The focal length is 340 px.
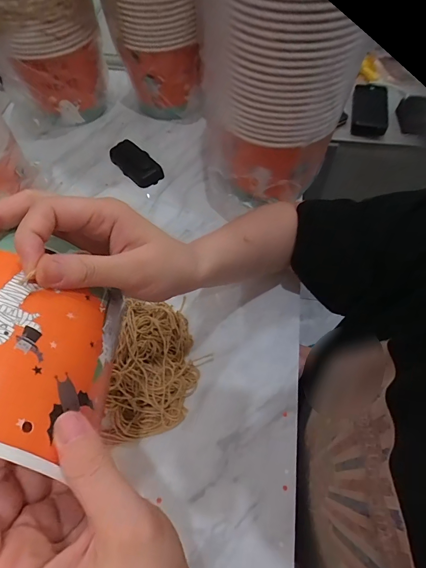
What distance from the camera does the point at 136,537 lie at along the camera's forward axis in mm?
141

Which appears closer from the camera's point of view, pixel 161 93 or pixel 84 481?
pixel 84 481

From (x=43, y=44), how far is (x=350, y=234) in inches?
21.12

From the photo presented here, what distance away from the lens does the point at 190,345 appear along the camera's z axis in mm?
432

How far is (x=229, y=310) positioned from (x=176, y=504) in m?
0.232

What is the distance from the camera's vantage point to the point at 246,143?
1.393 feet

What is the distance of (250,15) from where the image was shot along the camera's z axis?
12.26 inches

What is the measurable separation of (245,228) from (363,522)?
0.280 meters

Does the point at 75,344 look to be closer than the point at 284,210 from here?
Yes

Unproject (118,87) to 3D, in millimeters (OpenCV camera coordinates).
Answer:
(-199, -415, 706)

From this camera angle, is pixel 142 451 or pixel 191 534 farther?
pixel 142 451

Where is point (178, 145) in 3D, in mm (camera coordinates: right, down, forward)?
(-62, -250, 606)

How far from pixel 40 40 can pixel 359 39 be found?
0.463m

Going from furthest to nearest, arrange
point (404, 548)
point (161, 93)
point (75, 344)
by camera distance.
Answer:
point (161, 93)
point (404, 548)
point (75, 344)

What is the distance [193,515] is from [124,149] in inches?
21.69

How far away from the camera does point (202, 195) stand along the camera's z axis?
1.866 ft

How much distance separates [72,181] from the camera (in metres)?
0.586

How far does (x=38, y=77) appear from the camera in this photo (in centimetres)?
55.9

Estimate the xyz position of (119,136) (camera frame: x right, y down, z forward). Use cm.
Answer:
(-17.2, -27.2, 61.7)

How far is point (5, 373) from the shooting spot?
0.156 metres

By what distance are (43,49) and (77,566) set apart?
0.648 m

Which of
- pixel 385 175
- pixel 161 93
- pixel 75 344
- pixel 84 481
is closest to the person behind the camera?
pixel 84 481

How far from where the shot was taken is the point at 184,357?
1.395 ft
